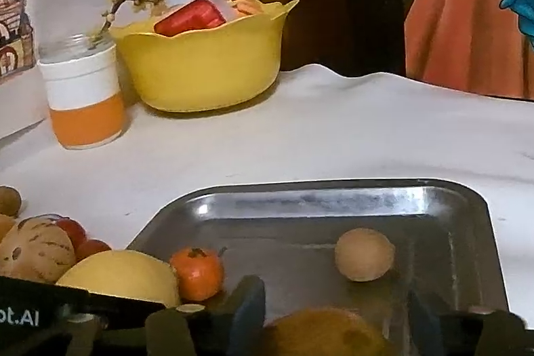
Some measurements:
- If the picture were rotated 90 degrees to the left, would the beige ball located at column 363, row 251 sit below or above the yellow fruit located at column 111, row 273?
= above
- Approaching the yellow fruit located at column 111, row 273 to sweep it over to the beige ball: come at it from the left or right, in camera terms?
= left
